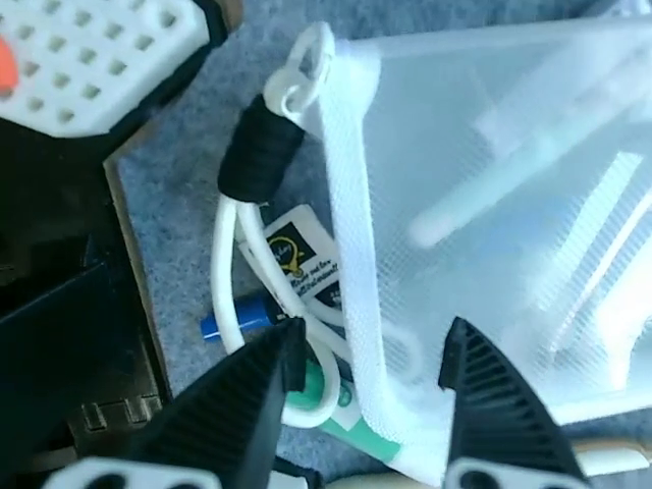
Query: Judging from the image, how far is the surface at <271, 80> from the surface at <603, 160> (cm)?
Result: Approximately 11.5 cm
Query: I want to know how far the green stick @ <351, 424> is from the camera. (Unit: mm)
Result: Approximately 167 mm
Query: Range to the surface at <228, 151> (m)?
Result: Approximately 0.146 m
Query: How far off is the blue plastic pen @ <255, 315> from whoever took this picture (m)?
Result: Approximately 0.161 m
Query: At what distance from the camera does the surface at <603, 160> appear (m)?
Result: Approximately 0.159 m
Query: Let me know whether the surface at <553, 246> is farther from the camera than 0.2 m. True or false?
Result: False
